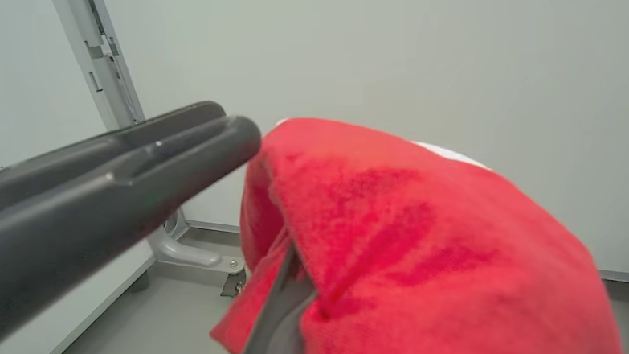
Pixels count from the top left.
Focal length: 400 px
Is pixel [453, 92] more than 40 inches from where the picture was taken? no
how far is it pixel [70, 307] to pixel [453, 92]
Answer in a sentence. In the real scene, pixel [70, 307] and pixel [453, 92] are separated by 28.4 inches, point to point.
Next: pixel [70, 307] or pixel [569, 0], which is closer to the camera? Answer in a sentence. Between pixel [70, 307] and pixel [569, 0], the one closer to the camera is pixel [569, 0].
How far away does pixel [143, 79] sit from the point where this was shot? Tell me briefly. The image puts pixel [143, 79] at a depth of 30.8 inches.
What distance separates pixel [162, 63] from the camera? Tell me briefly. The image puts pixel [162, 63] at a depth of 29.5 inches.
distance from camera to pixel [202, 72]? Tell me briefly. The distance from the camera to pixel [202, 72] is 28.7 inches.
